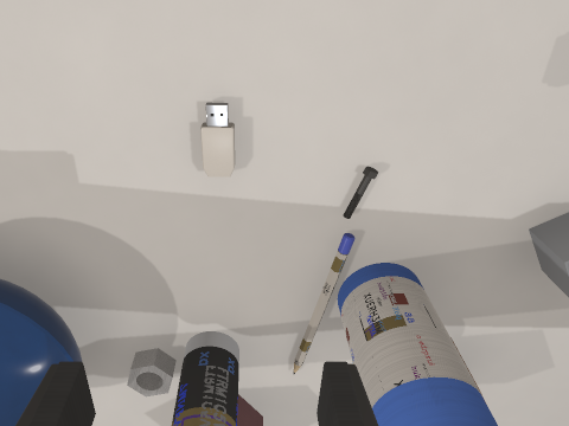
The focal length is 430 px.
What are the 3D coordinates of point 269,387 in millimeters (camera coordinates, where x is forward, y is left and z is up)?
(354, 13, -145)

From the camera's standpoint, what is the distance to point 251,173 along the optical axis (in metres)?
0.258

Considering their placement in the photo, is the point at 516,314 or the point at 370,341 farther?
the point at 516,314

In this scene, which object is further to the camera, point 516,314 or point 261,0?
point 516,314

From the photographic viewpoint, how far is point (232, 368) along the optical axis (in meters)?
0.301

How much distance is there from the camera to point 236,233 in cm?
27.8

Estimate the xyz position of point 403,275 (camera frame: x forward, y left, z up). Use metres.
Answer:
(0.288, -0.078, -0.041)

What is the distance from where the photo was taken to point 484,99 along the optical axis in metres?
0.246

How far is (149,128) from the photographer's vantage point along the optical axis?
0.787ft

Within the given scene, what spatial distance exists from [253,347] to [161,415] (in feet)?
0.378

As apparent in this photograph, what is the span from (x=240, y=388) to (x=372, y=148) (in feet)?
0.742

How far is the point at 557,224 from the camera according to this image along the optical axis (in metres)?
0.282

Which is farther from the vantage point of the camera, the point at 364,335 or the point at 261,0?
the point at 364,335

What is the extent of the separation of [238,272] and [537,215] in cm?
19.7

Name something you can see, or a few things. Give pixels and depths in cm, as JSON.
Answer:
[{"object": "nut", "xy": [155, 365], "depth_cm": 31.1}, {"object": "bottle", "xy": [407, 352], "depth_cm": 23.0}, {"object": "plug", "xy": [218, 141], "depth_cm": 23.7}, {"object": "bolt", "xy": [360, 191], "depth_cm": 26.2}, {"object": "pencil", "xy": [324, 298], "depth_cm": 30.0}]

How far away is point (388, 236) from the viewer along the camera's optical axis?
287 millimetres

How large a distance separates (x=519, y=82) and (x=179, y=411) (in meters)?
0.278

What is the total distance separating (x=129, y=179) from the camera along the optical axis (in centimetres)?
25.4
